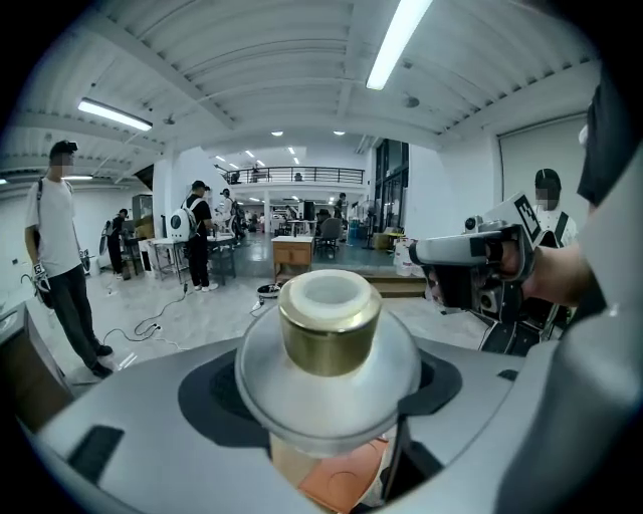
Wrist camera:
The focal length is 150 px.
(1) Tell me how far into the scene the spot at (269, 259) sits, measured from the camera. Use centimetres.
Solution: 293.6 cm
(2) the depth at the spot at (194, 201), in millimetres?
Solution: 1757 mm
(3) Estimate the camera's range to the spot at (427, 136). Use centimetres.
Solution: 207.9 cm
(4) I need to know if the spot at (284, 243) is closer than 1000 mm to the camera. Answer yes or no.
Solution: no
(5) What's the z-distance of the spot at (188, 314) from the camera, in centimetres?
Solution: 146.7 cm
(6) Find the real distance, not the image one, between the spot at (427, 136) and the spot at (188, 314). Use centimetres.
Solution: 479.7 cm
